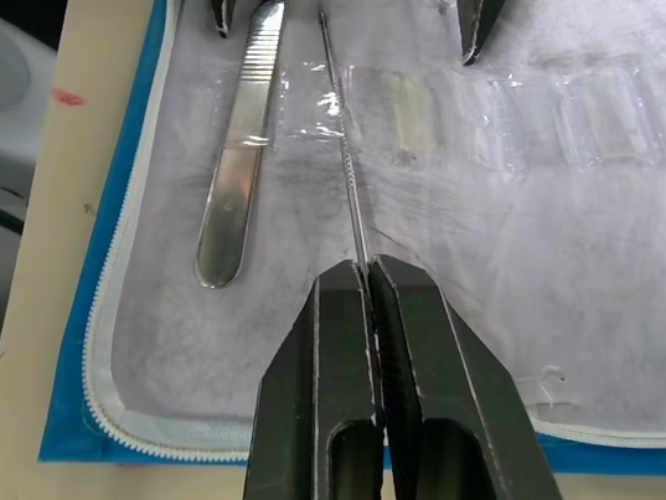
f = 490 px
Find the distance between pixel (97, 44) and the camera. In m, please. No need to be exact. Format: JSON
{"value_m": 0.14}

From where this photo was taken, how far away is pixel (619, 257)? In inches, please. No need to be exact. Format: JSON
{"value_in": 5}

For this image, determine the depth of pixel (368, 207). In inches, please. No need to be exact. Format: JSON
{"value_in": 5}

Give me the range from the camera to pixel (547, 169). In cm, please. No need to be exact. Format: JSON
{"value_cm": 14}

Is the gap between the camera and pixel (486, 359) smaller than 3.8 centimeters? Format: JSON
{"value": false}

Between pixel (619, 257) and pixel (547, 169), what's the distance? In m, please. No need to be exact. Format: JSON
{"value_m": 0.03}

